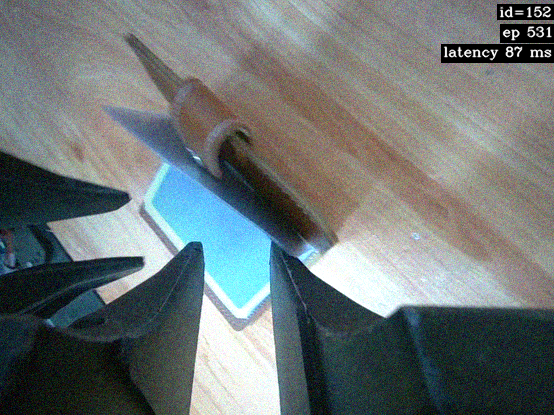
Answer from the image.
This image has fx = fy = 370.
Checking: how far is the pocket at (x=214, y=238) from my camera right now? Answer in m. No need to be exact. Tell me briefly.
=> About 0.22 m from the camera.
